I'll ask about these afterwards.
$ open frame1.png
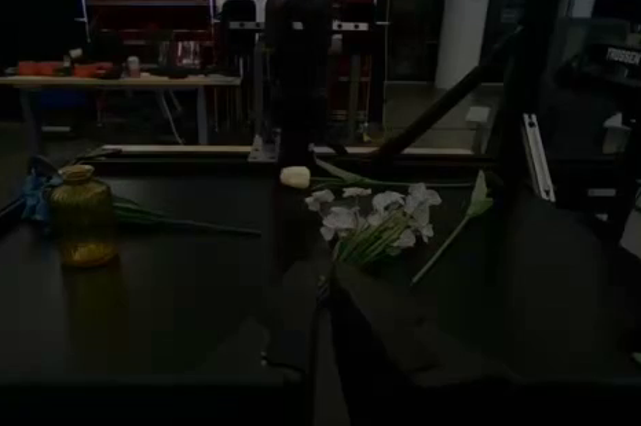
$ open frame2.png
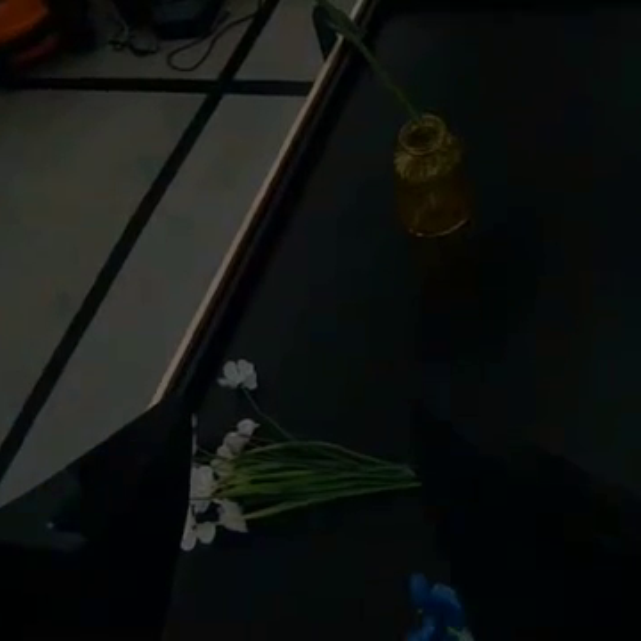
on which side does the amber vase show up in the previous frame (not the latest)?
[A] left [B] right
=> [A] left
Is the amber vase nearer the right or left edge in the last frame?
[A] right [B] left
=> [A] right
